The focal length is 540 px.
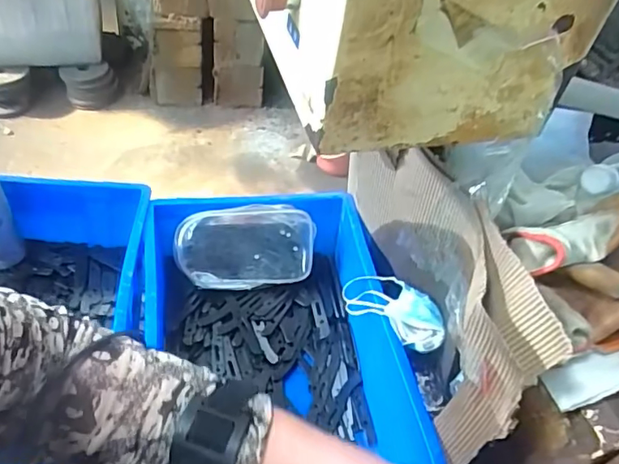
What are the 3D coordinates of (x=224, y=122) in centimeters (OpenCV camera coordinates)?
(-37.1, -47.1, 229.8)

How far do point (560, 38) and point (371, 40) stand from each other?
5.72 inches

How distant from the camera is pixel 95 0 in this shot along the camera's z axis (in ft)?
6.857

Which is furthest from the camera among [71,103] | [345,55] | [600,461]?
[71,103]

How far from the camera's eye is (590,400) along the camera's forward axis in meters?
0.473

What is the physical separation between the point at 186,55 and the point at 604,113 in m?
1.753

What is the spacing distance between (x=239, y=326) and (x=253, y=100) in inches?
66.69

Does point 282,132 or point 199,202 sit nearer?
point 199,202

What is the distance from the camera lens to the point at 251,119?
2291 millimetres

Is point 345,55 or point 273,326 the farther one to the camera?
point 273,326

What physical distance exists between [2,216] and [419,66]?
586 mm

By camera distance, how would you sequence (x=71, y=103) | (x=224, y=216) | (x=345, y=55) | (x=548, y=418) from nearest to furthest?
1. (x=345, y=55)
2. (x=548, y=418)
3. (x=224, y=216)
4. (x=71, y=103)

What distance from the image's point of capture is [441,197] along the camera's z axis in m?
0.584

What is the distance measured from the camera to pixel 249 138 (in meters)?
2.202

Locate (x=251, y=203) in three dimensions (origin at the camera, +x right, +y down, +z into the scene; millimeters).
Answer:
(-84, -41, 770)

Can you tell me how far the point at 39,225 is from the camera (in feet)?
2.567

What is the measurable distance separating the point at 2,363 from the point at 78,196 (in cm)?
57.8

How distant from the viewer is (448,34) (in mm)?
385

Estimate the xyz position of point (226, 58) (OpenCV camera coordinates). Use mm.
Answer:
(-343, -712, 2191)

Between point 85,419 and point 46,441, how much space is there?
27 millimetres

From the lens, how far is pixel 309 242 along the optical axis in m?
0.782

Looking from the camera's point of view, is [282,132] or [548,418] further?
[282,132]

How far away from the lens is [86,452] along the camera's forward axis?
27.7 centimetres
